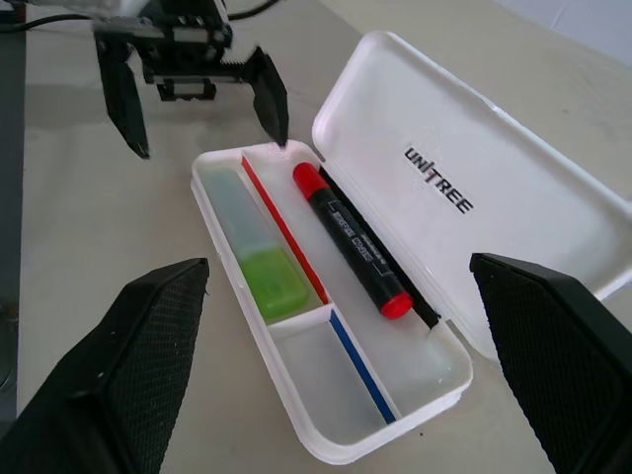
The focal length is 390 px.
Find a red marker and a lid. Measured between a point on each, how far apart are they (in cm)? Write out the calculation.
Red marker: pixel (354, 244), depth ≈ 22.7 cm
Lid: pixel (450, 182), depth ≈ 21.3 cm
Difference across the image ≈ 6.2 cm
Depth difference = 22.7 − 21.3 = 1.4 cm
Straight-line distance = √(difference across the image² + depth difference²) = √(6.2² + 1.4²) = 6.4 cm
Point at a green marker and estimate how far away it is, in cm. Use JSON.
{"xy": [273, 278], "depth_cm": 20.2}
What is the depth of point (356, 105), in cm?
26.6
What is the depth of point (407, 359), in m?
0.193
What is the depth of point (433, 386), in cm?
18.3
